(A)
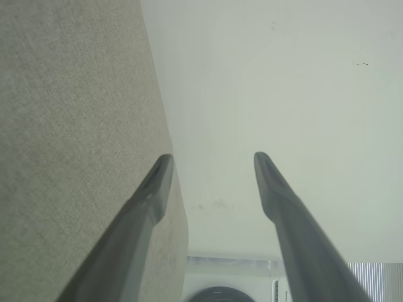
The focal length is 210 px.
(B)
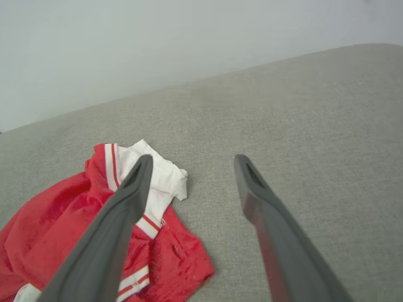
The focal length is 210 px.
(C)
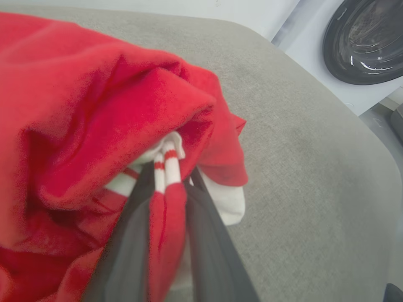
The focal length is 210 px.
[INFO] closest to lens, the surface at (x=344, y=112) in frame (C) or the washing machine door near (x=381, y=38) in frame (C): The surface at (x=344, y=112) in frame (C)
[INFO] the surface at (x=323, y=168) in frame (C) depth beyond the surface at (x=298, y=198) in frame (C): 4.7 cm
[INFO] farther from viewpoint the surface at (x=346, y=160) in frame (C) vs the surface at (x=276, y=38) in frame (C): The surface at (x=276, y=38) in frame (C)
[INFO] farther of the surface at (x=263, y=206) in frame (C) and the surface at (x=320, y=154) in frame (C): The surface at (x=320, y=154) in frame (C)
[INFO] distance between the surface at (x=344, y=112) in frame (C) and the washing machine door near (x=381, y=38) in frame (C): 71.5 cm
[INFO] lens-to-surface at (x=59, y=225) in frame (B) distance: 20.0 cm
